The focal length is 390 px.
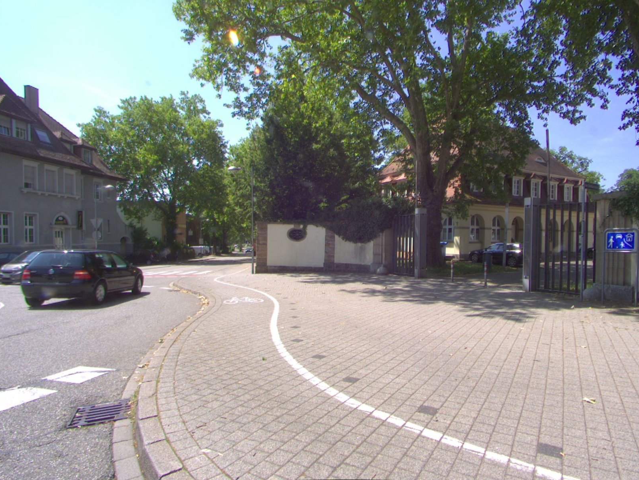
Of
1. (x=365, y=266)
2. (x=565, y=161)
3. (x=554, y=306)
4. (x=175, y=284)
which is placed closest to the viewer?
(x=554, y=306)

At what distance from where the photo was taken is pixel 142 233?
4552 cm

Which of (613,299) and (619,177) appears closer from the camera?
(613,299)

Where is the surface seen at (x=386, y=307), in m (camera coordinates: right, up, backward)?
(1.64, -1.56, -9.35)

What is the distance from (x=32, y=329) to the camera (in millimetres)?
7381

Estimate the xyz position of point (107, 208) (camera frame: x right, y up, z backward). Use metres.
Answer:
(-21.35, 3.03, -41.21)

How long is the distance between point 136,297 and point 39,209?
83.9 feet

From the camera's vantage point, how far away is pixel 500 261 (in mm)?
24348

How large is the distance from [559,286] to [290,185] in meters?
14.7

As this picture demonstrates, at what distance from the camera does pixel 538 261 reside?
40.9 feet

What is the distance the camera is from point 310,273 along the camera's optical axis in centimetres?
2167

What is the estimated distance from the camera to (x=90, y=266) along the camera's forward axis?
409 inches

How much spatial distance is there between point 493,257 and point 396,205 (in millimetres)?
6476

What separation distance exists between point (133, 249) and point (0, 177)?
55.9 feet

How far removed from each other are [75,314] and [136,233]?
3890cm

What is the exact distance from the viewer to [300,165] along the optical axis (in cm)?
2108

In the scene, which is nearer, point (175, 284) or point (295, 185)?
point (175, 284)

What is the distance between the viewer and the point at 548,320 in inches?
299

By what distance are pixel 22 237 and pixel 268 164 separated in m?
21.3

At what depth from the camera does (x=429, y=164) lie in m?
21.0

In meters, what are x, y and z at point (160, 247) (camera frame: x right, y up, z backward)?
(-18.58, -0.92, -47.30)

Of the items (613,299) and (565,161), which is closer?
(613,299)

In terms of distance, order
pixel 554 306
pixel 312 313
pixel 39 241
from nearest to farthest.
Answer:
pixel 312 313 → pixel 554 306 → pixel 39 241
